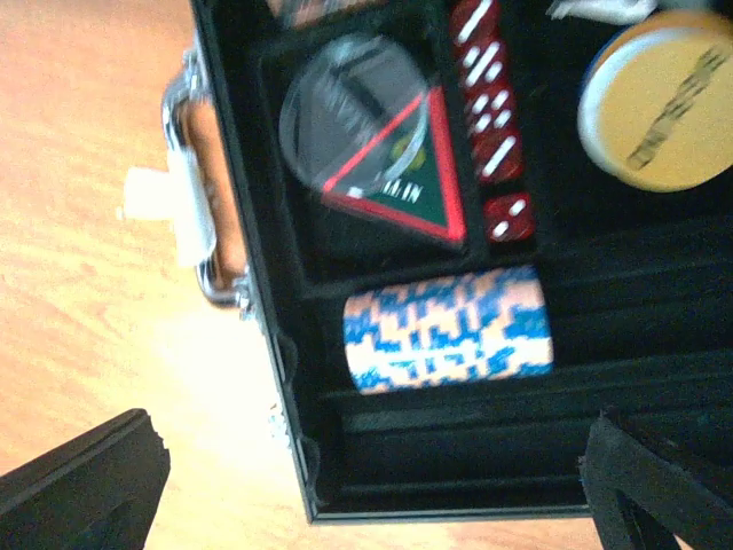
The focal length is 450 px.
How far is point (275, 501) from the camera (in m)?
0.231
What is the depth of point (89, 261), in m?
0.237
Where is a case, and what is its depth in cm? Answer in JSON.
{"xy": [635, 264], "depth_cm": 16.8}
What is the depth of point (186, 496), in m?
0.244
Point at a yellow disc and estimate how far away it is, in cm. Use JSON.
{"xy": [665, 117], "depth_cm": 14.6}
